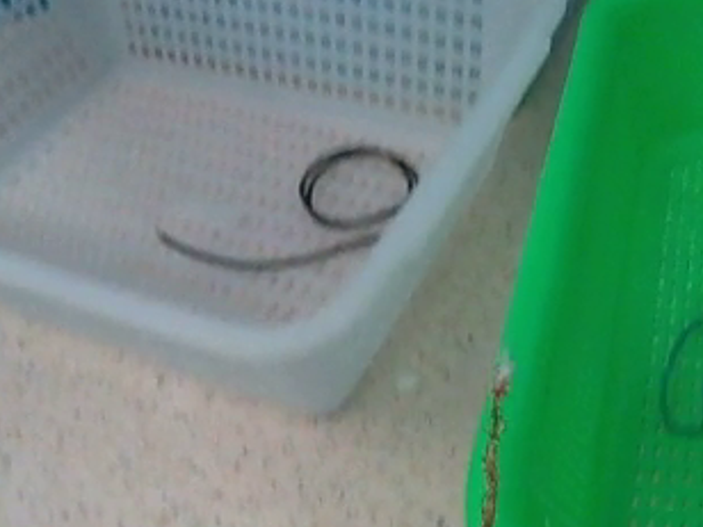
Which one is more in the foreground, the spot at pixel (x=466, y=249) or the spot at pixel (x=309, y=487)? The spot at pixel (x=309, y=487).
Estimate the true distance between the spot at pixel (x=112, y=185) and the spot at pixel (x=5, y=477). 18.5 centimeters.
Relative to the camera, is the spot at pixel (x=87, y=65) farther off than the spot at pixel (x=5, y=477)? Yes.
So how far is the spot at pixel (x=87, y=65) from the spot at pixel (x=466, y=249)? 29.3 centimeters.
The spot at pixel (x=240, y=165) from the spot at pixel (x=309, y=487), distance? 21.4 centimeters.
Estimate depth: the spot at pixel (x=208, y=174). 52.5 centimeters.
How far is the spot at pixel (x=240, y=165) from where the picture was taken? 52.6 centimeters.
